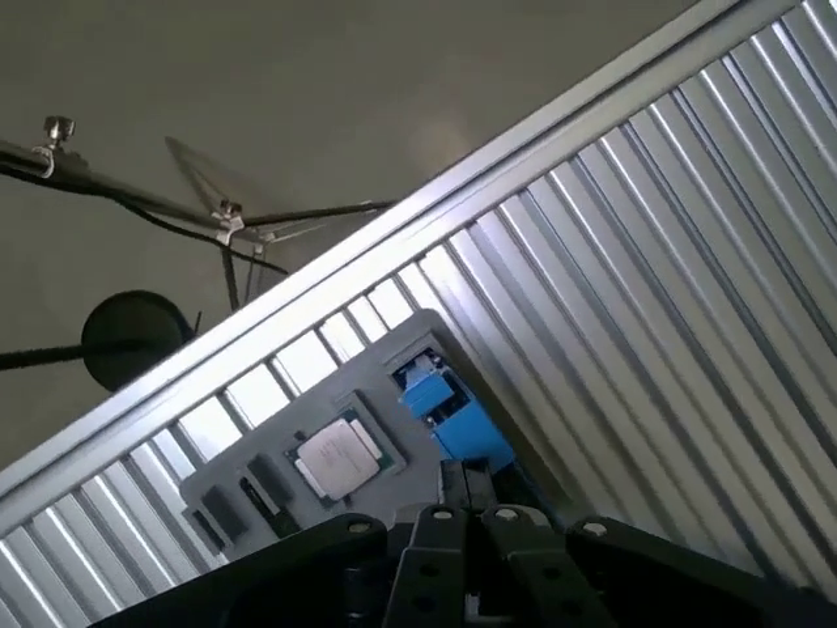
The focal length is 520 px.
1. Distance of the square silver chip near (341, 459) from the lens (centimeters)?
32.8 centimeters
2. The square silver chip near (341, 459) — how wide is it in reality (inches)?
1.8 inches
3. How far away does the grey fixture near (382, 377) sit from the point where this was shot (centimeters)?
33.9 centimeters
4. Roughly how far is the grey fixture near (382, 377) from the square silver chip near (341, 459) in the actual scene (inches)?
2.3 inches
